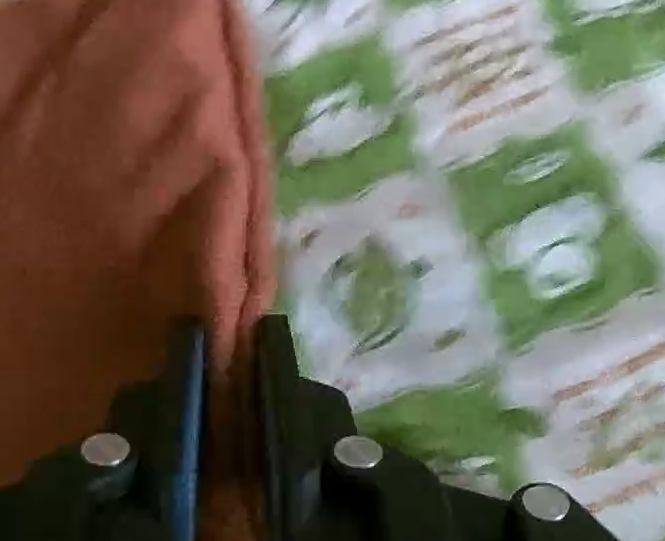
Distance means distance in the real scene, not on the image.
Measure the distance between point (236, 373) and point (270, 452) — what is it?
0.04 metres

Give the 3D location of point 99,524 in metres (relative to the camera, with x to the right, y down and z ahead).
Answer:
(-0.029, 0.034, 0.071)

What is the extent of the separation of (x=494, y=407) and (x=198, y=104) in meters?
0.10

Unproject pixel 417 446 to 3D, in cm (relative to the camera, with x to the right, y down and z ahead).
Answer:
(1.9, 3.7, 12.6)

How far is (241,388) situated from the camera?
0.391ft

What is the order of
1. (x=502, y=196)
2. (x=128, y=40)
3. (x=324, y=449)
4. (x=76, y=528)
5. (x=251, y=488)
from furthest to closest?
(x=128, y=40)
(x=502, y=196)
(x=251, y=488)
(x=324, y=449)
(x=76, y=528)

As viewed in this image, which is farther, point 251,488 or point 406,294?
point 406,294

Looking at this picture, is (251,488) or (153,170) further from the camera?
(153,170)

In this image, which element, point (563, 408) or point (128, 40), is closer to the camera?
point (563, 408)

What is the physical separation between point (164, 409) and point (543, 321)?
79 millimetres

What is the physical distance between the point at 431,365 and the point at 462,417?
14 mm

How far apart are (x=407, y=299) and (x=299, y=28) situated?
0.09 meters

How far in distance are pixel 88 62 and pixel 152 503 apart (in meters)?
0.14

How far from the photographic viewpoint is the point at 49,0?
183 mm

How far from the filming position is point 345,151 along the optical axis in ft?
0.51

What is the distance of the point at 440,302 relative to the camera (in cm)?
13.5

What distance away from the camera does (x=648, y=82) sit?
135mm

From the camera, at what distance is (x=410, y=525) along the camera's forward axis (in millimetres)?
70

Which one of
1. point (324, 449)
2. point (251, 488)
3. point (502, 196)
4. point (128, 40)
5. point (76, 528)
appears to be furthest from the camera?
point (128, 40)

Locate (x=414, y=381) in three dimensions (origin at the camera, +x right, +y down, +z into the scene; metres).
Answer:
(0.018, 0.024, 0.131)

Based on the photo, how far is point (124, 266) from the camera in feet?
0.48

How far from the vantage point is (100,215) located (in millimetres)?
153

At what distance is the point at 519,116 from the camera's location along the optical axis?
0.469 ft
